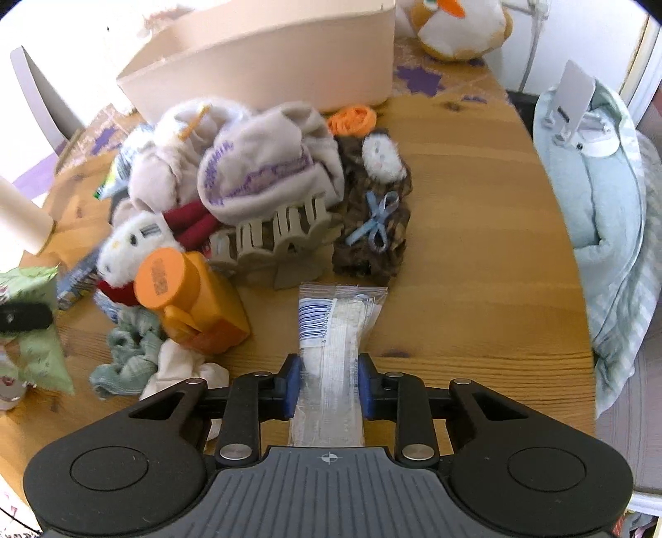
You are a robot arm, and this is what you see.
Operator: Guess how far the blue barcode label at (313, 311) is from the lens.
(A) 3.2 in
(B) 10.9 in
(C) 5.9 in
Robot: C
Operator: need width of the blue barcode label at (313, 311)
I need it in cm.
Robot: 1.4 cm
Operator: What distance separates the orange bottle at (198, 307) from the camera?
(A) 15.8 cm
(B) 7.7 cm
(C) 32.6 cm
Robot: A
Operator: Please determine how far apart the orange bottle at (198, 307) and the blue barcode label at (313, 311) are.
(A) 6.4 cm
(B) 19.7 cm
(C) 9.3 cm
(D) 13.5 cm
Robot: A
